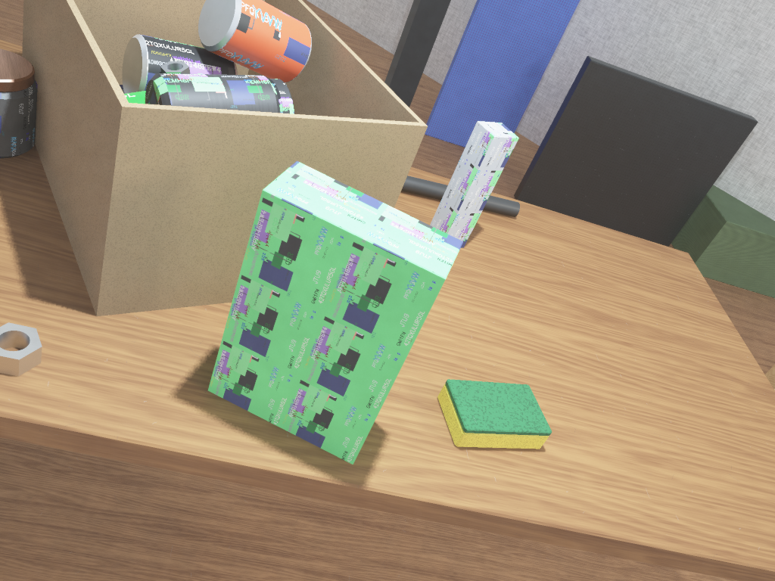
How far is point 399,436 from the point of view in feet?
2.19

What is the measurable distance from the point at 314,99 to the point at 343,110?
7.1cm

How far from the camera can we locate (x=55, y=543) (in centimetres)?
140.5

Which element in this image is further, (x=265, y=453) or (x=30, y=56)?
(x=30, y=56)

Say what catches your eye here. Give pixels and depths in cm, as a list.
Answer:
- nut (23, 356): 56.5 cm
- box (474, 179): 89.2 cm

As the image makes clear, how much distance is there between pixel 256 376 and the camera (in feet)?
1.97

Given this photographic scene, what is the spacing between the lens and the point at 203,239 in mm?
655

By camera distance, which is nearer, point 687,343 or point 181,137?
point 181,137

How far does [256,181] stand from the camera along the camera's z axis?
639 mm

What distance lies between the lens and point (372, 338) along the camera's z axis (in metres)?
0.54

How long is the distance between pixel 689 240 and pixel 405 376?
3165mm

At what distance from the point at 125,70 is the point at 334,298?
1.400 feet

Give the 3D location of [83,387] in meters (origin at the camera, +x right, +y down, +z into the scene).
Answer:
(-0.258, 0.083, 0.587)

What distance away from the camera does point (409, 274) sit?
501 millimetres

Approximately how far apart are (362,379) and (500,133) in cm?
43.8

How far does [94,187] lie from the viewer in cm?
61.7

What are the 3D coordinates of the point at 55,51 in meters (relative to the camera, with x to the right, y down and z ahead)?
(-0.333, -0.240, 0.695)

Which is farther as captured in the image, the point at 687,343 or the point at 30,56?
the point at 687,343
